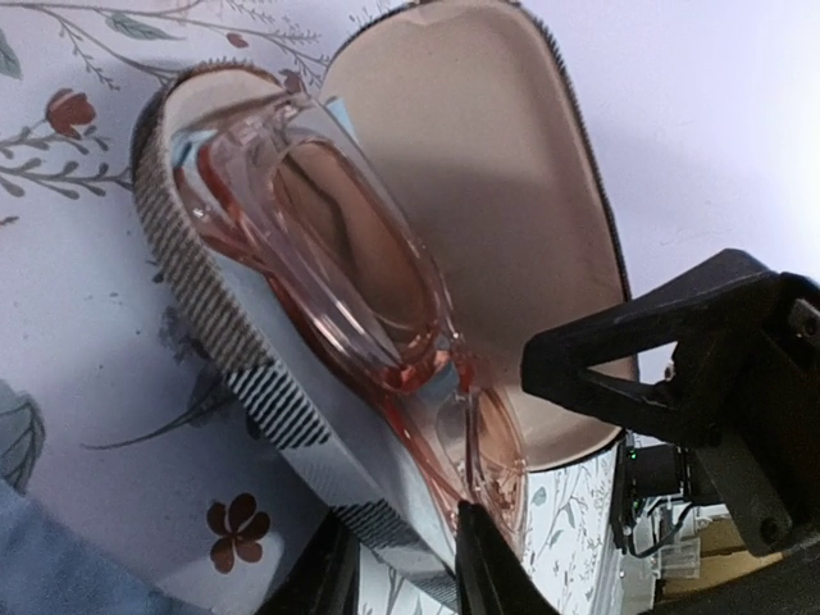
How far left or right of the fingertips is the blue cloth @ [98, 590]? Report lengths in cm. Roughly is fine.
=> 5 cm left
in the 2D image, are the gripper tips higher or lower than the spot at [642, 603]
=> higher
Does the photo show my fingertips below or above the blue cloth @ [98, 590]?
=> above
